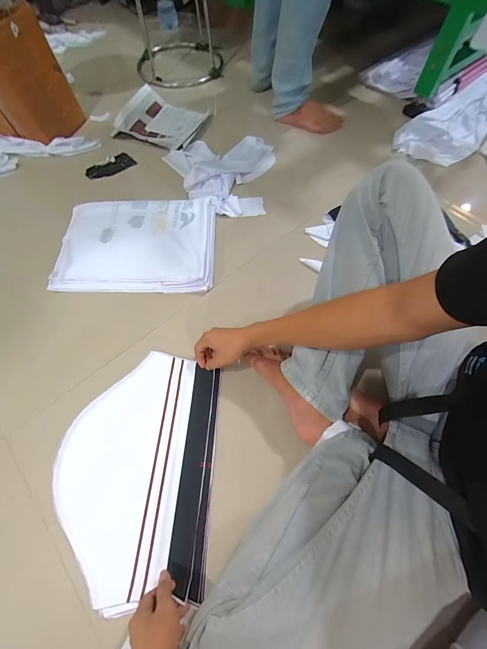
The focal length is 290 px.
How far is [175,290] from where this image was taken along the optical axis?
701 millimetres

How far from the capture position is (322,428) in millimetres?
481

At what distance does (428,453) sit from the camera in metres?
0.399

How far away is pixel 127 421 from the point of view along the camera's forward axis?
1.888ft

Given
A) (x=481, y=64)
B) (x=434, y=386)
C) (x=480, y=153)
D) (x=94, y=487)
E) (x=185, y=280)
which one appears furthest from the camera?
(x=481, y=64)

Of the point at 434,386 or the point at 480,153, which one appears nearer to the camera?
the point at 434,386

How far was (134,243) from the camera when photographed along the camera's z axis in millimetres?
739

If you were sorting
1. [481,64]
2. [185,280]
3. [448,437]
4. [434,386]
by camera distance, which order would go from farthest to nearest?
[481,64]
[185,280]
[434,386]
[448,437]

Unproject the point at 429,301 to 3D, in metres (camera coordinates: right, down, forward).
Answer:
(0.211, -0.026, 0.327)

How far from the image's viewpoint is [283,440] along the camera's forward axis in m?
0.564

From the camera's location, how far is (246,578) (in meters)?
0.371

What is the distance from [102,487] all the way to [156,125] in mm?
1140

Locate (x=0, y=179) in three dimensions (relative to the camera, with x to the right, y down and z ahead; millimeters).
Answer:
(-796, -475, 945)

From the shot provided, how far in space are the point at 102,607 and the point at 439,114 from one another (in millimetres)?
1670

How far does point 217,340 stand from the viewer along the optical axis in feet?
1.770

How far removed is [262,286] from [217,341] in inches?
9.06

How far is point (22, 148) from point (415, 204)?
3.910ft

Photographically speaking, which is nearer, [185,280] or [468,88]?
[185,280]

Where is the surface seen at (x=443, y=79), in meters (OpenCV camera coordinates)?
(0.742, -0.908, 1.068)

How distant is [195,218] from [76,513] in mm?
688

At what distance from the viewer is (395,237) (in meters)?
0.451

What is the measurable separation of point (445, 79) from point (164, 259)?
4.150ft

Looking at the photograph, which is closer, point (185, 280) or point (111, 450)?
point (111, 450)
